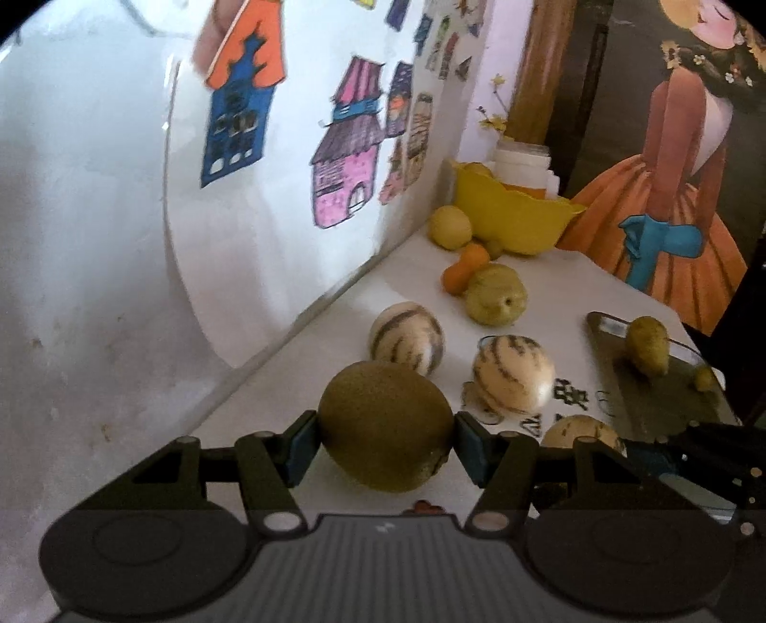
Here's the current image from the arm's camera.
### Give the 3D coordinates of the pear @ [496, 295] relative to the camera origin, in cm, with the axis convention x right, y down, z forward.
9.0, -3.0, 28.0

